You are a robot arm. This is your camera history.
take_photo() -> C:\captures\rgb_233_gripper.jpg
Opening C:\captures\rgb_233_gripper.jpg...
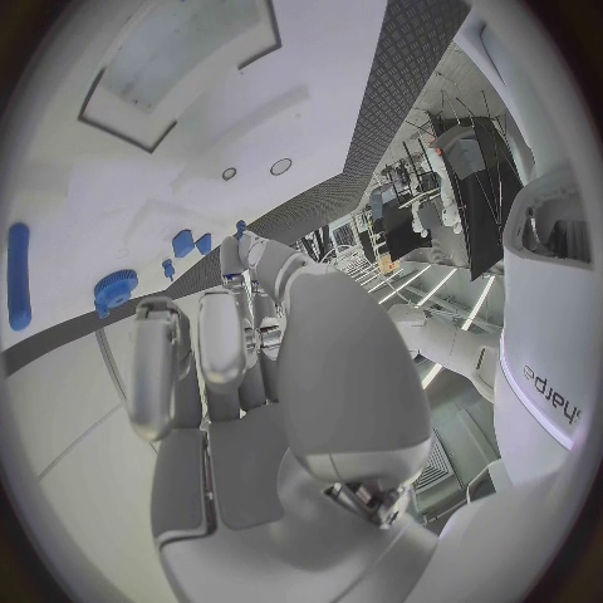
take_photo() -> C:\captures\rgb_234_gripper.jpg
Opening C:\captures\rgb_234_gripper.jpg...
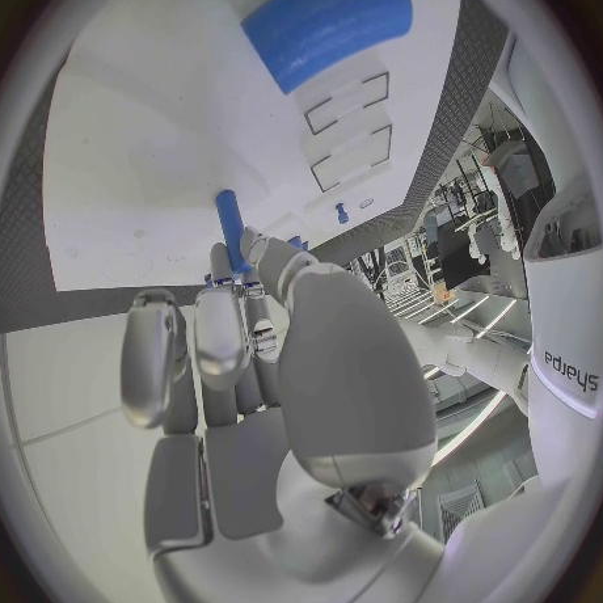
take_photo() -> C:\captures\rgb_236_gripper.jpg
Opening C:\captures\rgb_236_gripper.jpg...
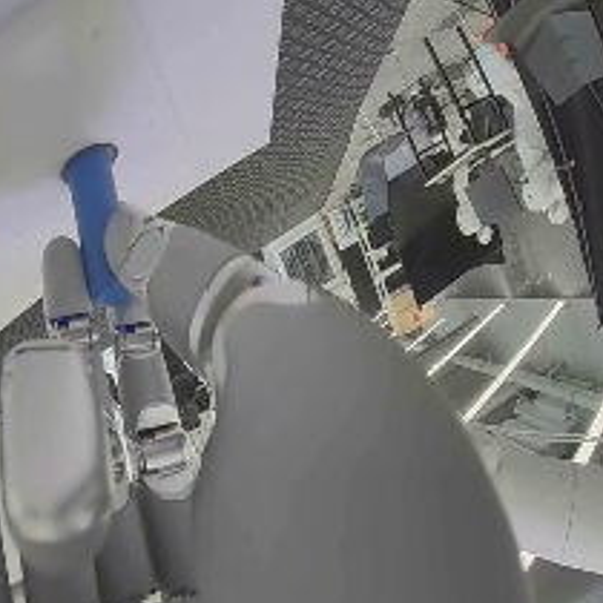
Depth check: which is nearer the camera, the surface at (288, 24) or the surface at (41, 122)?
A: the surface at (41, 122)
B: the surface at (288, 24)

A

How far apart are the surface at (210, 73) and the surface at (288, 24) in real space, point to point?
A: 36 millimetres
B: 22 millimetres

A

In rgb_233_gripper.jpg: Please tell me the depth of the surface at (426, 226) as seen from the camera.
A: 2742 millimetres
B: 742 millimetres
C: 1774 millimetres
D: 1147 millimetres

C

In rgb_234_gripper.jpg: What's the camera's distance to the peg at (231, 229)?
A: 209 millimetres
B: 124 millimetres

B

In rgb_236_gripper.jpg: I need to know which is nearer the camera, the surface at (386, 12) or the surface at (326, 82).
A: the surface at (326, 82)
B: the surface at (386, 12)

B

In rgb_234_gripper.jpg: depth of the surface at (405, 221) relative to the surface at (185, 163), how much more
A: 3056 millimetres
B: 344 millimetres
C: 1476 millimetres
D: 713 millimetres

B

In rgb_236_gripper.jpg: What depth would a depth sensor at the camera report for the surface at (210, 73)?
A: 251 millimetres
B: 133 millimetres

B

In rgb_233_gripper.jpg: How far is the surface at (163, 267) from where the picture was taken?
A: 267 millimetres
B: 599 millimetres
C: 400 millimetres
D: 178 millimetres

D

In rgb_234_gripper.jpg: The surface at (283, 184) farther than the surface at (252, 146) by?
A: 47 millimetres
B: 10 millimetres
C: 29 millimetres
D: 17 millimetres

A

